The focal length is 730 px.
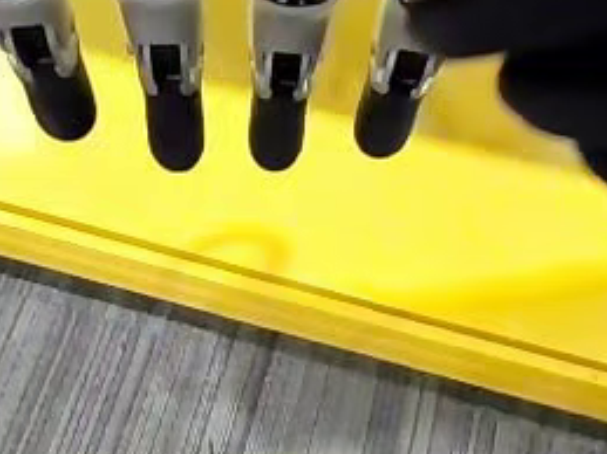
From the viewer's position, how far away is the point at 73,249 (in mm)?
423

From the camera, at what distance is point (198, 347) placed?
0.599m

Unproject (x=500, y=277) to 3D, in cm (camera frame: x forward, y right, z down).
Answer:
(42.5, 11.0, 3.0)

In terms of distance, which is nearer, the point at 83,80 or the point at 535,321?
the point at 83,80

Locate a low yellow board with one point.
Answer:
(179,204)

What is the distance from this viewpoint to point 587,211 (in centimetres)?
44.6

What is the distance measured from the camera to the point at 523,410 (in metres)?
0.597

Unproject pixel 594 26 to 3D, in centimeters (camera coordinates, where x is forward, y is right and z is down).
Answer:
(6.6, 2.4, -1.7)

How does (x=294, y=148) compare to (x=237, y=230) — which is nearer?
(x=294, y=148)

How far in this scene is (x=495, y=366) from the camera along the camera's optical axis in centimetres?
41.6

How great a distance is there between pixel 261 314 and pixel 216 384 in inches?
7.04

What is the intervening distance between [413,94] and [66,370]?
0.500 metres

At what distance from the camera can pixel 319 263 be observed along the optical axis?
420 mm

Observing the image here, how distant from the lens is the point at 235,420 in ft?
1.881

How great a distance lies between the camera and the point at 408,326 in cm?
40.9

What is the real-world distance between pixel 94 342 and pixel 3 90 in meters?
0.230

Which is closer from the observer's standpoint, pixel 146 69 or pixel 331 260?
pixel 146 69

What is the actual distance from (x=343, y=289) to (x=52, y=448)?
11.65 inches
